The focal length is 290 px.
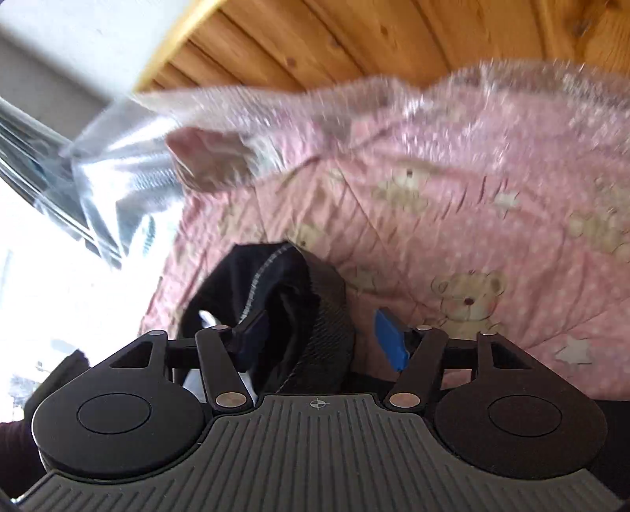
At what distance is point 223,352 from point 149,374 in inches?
0.94

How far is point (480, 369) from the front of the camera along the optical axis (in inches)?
2.67

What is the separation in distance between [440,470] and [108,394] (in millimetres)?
74

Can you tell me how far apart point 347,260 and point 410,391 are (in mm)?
184

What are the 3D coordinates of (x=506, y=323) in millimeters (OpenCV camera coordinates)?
(107, 35, 144)

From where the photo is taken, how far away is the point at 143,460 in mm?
38

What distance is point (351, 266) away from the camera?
0.239 metres

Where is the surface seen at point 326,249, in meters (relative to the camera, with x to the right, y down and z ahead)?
(0.005, -0.012, 0.263)

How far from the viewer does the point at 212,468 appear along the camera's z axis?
40mm

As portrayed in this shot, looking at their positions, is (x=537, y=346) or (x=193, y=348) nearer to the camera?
(x=193, y=348)

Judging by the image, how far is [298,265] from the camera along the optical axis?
0.181 meters

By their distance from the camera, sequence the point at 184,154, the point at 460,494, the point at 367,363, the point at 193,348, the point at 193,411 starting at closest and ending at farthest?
the point at 460,494
the point at 193,411
the point at 193,348
the point at 367,363
the point at 184,154

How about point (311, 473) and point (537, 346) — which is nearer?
point (311, 473)

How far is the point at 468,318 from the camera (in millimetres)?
162

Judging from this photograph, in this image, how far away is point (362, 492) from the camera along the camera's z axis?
0.120ft

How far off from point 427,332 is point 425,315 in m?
0.093

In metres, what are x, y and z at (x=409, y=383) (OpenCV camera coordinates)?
(0.022, 0.030, 0.066)

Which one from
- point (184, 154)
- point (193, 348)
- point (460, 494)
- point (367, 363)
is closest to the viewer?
point (460, 494)

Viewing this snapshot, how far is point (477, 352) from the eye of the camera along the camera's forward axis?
0.079 m

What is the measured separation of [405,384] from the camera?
0.215 feet

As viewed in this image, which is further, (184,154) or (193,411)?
(184,154)

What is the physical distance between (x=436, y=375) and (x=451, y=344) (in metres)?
0.024
